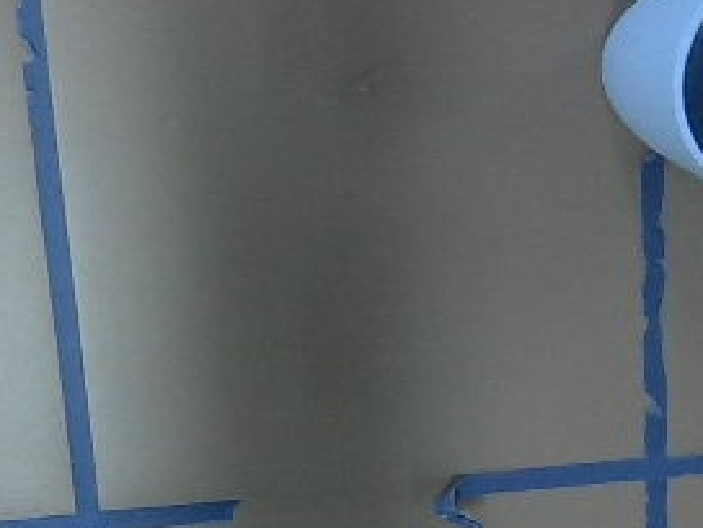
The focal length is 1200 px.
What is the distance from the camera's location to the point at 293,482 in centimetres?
50.7

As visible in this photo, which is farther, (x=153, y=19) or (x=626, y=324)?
(x=626, y=324)

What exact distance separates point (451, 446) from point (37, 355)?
0.579 feet

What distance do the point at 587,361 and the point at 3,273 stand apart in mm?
243

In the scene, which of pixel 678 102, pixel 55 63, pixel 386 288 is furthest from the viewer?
pixel 386 288

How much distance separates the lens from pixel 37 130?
1.515ft

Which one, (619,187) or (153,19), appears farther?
(619,187)

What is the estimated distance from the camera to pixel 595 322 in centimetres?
50.9

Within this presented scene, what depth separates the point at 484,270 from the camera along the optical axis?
49.8 cm

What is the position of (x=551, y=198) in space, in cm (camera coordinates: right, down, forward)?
(8.0, -2.7, 49.5)

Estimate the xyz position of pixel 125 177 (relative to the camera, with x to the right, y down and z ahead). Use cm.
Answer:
(-9.0, -3.5, 47.1)

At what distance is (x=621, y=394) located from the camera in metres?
0.52

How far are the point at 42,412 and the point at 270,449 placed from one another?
9.6cm

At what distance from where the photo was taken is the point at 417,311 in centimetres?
49.8

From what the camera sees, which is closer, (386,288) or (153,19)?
(153,19)

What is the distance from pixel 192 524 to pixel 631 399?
191mm

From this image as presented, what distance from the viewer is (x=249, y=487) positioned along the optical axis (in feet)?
1.66

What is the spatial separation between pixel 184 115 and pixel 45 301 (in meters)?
0.10

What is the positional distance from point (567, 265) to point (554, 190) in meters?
0.03

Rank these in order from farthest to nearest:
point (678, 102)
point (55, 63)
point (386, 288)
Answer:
1. point (386, 288)
2. point (55, 63)
3. point (678, 102)

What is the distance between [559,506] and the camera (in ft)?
1.72

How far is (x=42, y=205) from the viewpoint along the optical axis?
1.537ft

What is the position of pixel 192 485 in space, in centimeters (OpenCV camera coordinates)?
(-6.7, 9.3, 50.1)
